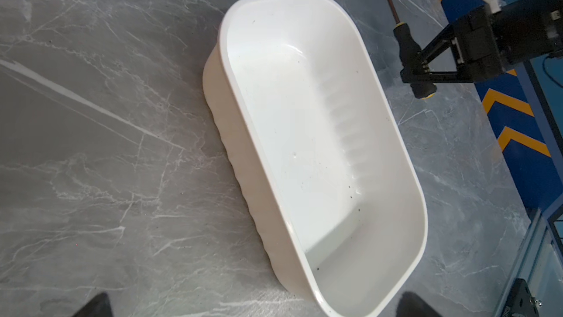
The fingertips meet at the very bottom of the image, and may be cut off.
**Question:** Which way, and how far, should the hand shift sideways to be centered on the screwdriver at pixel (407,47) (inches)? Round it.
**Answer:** 8 inches right

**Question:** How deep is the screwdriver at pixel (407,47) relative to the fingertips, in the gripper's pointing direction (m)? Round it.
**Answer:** 0.32 metres

